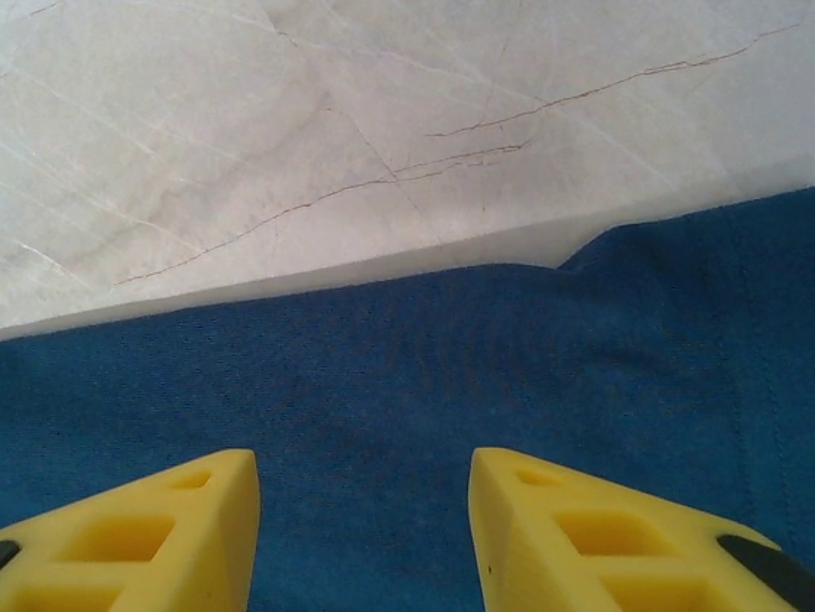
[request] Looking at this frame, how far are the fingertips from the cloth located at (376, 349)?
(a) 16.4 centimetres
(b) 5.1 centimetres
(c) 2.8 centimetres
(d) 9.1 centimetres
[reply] b
